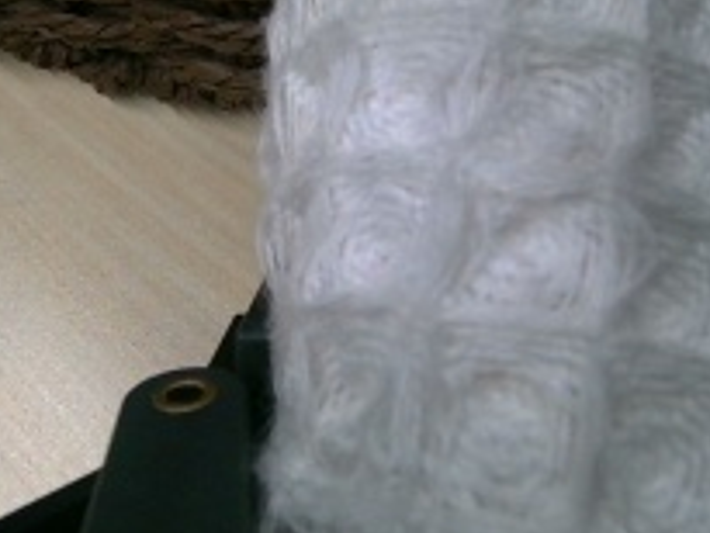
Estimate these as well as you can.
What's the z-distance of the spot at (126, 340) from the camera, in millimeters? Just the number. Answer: 130
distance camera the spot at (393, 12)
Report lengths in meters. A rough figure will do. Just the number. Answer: 0.07
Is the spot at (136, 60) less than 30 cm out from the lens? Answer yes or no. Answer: Yes
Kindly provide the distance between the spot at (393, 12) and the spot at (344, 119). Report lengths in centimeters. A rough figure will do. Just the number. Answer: 1
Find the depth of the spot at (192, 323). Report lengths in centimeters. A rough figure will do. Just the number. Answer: 13
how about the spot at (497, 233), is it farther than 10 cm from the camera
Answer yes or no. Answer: No
